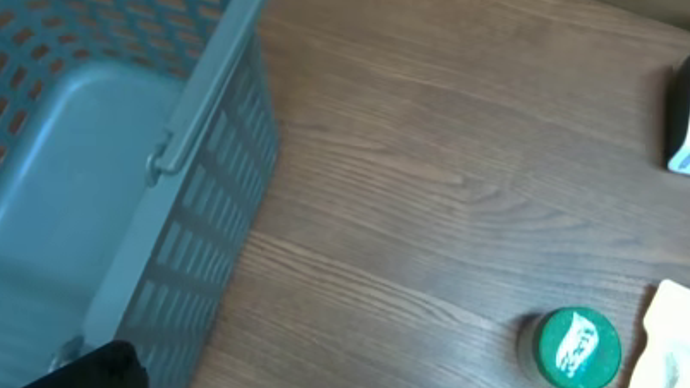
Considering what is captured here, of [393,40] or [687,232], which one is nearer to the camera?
[687,232]

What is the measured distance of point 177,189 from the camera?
0.283 m

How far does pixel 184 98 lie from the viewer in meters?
0.287

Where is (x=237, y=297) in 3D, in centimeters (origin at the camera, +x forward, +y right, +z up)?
(53.8, -9.6, -9.6)

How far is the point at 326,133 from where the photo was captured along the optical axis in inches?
22.70

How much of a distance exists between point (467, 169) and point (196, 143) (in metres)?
0.328

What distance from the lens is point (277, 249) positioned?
54.7cm

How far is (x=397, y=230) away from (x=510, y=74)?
0.209m

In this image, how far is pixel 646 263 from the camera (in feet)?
1.661

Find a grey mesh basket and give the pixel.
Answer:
[48, 129]

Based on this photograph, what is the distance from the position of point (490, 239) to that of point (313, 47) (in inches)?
10.90

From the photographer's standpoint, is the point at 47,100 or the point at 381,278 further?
the point at 47,100

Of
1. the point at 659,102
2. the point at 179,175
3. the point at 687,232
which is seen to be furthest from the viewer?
the point at 659,102

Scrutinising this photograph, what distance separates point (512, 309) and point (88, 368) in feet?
1.549

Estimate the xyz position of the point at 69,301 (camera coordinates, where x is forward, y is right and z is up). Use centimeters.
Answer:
(53.4, -24.0, -9.4)

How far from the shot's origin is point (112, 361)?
0.300 ft

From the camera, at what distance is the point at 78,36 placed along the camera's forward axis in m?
0.553

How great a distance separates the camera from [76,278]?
539mm
